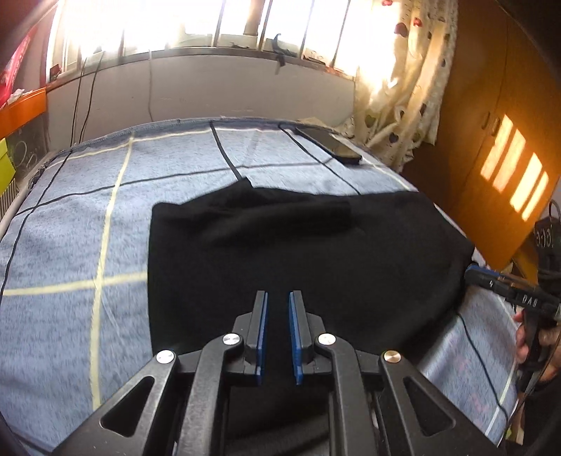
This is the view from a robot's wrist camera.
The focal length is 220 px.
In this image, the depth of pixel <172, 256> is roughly 15 centimetres.
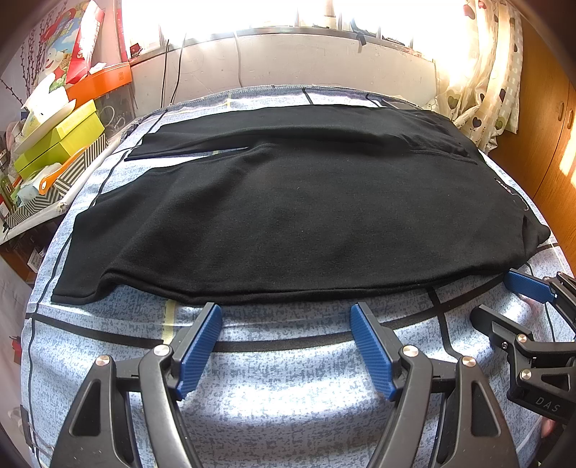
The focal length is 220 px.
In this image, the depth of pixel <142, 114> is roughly 52 centimetres.
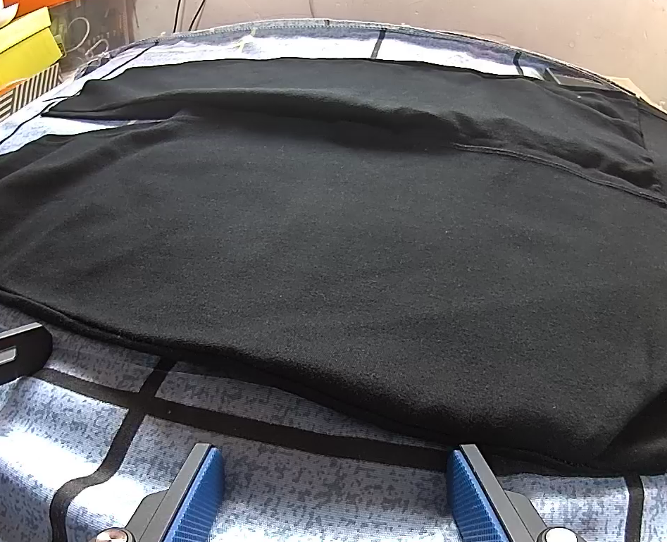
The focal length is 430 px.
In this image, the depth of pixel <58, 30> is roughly 55 centimetres.
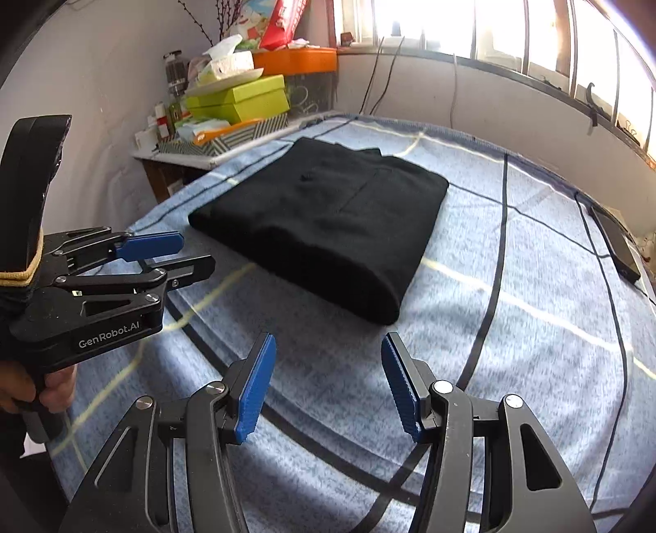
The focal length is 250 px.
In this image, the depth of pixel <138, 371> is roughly 13 centimetres.
